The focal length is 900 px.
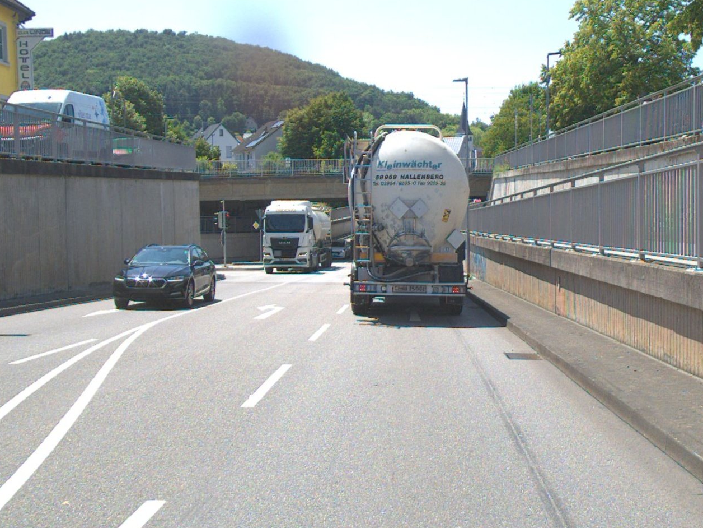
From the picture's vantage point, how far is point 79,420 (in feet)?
26.5

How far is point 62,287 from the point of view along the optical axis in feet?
84.8

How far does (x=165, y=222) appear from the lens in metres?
36.6

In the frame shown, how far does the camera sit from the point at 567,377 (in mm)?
10608

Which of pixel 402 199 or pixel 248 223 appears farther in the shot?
pixel 248 223

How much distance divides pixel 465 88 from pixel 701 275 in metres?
30.0

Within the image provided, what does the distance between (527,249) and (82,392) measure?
1425cm

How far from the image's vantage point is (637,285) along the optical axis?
1154 cm

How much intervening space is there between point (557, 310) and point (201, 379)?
9737 millimetres

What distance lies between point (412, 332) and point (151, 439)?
9185 millimetres

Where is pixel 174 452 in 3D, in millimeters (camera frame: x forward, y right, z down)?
(6834, -1295, 1322)

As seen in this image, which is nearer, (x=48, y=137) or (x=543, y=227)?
(x=543, y=227)

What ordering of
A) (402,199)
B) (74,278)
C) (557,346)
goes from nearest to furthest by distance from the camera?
1. (557,346)
2. (402,199)
3. (74,278)

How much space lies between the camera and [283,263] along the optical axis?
50.0 m

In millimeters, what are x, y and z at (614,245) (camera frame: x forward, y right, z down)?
(13502, 3997, -269)

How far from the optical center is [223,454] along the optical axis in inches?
267

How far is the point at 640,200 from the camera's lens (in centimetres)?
1189

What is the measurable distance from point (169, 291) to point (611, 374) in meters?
14.3

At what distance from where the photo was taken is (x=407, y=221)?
1777 cm

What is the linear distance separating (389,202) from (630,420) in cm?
1029

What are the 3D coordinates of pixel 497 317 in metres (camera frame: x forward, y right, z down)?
(19.57, 3.19, 1.11)

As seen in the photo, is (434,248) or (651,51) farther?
(651,51)

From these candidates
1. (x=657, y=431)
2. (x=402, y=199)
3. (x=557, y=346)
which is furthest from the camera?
(x=402, y=199)
